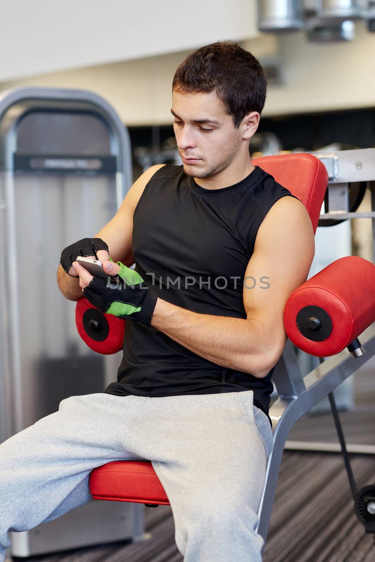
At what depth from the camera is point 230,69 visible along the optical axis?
4.06 ft

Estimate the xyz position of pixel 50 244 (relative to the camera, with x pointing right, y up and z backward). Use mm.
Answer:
(-424, 114, -1978)

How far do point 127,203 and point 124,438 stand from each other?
1.80 feet

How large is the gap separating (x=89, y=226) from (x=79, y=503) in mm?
1023

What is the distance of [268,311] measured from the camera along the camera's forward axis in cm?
117

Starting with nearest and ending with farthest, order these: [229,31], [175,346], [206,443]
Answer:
[206,443], [175,346], [229,31]

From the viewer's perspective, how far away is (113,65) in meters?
3.58

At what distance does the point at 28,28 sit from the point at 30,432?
8.92ft

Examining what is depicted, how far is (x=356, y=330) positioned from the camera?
1.14m

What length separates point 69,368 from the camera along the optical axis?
2018 mm

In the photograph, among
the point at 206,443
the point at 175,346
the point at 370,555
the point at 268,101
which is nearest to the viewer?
the point at 206,443

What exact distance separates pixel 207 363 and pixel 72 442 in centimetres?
29

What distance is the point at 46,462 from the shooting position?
1161 mm

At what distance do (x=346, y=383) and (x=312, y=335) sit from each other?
2207mm

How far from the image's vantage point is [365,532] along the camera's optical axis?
189cm

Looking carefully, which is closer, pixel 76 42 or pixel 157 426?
pixel 157 426

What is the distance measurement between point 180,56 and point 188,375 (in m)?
2.56

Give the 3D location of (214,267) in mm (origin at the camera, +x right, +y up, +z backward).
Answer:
(53, 27, -1256)

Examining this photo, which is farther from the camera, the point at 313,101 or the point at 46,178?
the point at 313,101

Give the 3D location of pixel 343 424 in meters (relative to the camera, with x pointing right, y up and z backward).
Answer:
(0.75, -0.69, -3.05)

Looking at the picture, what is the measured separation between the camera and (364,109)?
3588mm

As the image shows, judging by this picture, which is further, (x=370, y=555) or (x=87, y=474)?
(x=370, y=555)

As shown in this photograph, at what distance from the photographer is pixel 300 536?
1.93 metres
